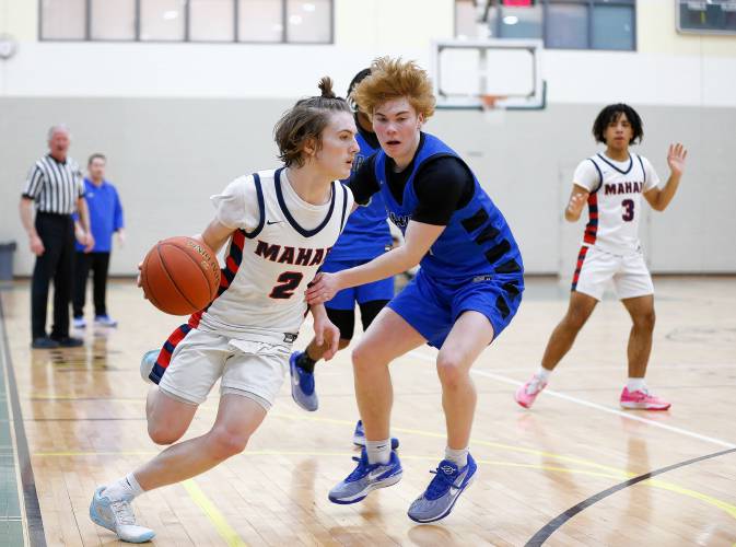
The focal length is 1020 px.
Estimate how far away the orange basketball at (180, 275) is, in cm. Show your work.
Edge pixels: (140, 275), (220, 275)
Real span: about 27.4 cm
Span in pixels = 220 - 140 = 80 px
Distance = focal length * real span / span in pixels = 1020 * 27.4 / 80 = 349.4 cm
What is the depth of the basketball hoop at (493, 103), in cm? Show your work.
Edge pixels: (480, 100), (507, 97)
Real span: about 41.8 cm
Span in pixels = sqrt((507 - 480)^2 + (100 - 97)^2) = 27 px
Distance = focal length * real span / span in pixels = 1020 * 41.8 / 27 = 1579.1 cm
